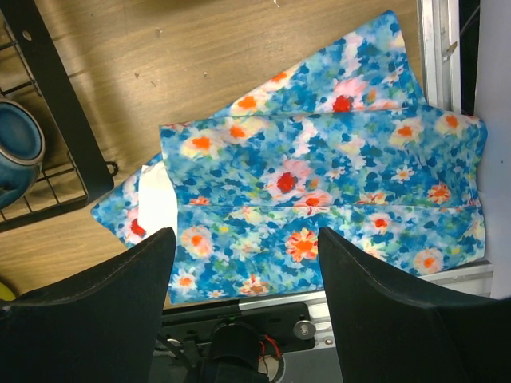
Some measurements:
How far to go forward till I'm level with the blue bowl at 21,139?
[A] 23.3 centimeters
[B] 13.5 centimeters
B
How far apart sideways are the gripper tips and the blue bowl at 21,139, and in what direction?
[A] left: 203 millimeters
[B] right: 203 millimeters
A
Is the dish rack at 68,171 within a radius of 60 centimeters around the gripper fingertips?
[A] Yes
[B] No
A
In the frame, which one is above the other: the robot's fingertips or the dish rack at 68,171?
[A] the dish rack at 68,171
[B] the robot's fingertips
A
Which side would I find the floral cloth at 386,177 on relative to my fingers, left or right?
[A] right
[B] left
A
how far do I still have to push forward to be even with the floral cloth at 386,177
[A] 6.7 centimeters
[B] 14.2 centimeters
B
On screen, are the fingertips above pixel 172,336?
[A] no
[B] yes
B
